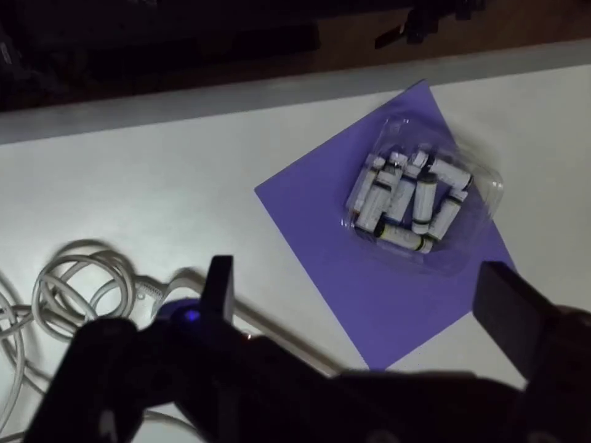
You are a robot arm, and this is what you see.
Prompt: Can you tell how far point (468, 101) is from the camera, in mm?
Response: 607 mm

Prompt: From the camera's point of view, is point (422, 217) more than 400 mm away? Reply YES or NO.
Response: YES

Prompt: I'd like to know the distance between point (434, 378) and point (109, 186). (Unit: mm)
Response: 495 mm

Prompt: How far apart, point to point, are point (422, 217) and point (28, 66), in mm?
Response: 478 mm

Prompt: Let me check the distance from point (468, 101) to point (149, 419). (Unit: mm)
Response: 590 mm

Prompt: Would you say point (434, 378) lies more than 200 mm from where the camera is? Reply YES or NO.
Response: NO

